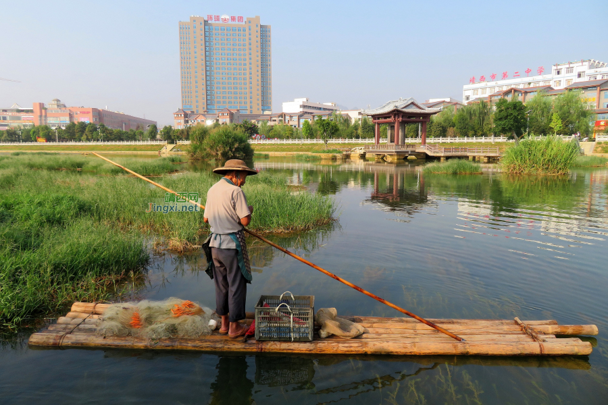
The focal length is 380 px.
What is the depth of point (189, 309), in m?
4.285
